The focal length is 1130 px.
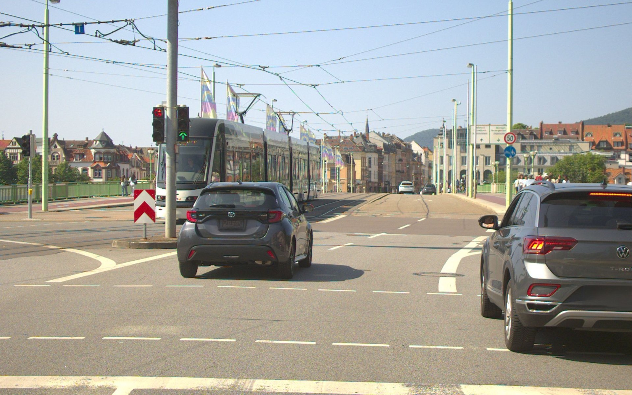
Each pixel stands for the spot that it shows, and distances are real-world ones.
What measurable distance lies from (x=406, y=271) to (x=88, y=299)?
6.71m

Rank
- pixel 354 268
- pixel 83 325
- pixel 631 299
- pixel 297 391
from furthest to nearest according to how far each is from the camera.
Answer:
pixel 354 268
pixel 83 325
pixel 631 299
pixel 297 391

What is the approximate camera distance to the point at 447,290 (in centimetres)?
1608

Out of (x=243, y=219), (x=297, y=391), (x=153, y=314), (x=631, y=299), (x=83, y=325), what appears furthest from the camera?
(x=243, y=219)

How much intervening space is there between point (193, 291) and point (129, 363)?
580cm

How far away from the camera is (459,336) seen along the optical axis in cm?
1135

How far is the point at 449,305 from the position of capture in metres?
14.2

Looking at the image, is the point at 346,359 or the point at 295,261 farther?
the point at 295,261

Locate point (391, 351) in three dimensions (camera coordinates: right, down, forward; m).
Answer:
(0.70, 1.42, 10.22)

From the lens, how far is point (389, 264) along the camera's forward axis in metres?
20.8

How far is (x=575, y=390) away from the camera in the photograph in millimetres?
8947

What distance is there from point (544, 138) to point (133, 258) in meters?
35.5

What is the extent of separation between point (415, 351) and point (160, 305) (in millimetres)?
4154

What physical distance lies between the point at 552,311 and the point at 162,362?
328 cm

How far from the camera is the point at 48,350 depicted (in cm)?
1009

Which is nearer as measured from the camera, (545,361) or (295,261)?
(545,361)

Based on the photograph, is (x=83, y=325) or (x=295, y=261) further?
(x=295, y=261)

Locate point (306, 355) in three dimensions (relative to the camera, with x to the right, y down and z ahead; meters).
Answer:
(-0.06, 1.40, 9.81)

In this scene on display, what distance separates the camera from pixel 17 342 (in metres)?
10.5

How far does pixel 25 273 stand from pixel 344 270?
532cm

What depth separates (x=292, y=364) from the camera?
9331 millimetres

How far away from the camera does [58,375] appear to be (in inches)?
344

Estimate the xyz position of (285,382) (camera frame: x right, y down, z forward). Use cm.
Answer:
(-22, 142, 852)
